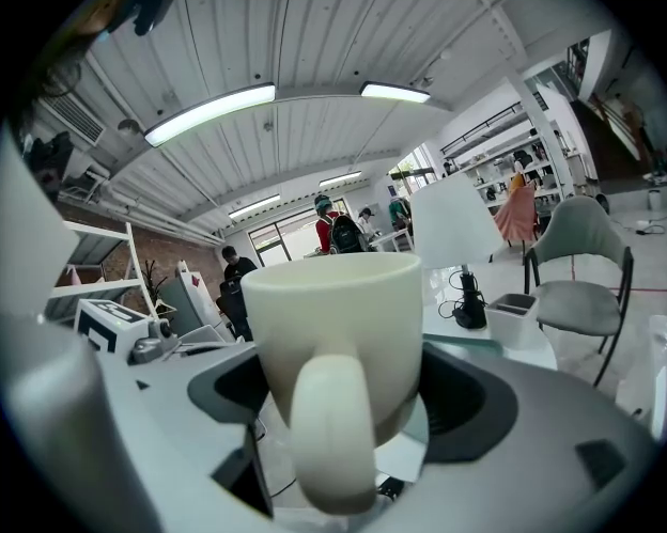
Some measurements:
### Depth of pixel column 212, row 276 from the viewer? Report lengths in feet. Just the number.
11.5

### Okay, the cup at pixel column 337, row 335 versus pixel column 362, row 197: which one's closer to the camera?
cup at pixel column 337, row 335

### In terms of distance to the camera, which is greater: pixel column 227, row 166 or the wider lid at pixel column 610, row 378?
no wider lid visible

